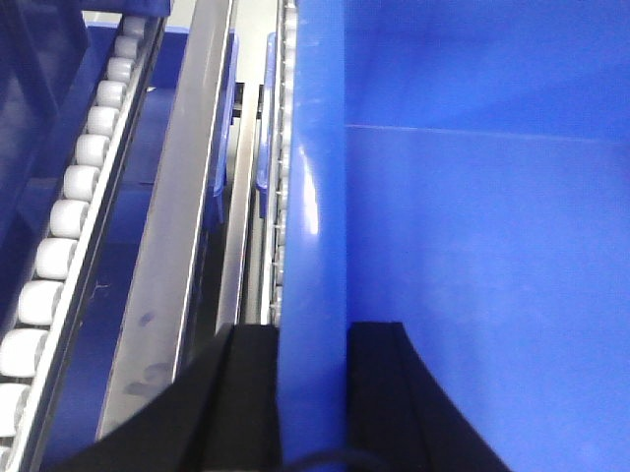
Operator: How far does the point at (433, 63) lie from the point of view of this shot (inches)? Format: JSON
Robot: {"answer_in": 10.8}
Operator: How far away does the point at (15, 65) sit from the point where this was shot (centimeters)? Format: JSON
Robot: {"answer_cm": 37.0}
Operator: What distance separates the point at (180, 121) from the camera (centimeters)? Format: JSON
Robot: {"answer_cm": 41.5}
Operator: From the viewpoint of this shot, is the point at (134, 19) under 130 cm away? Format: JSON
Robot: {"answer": true}
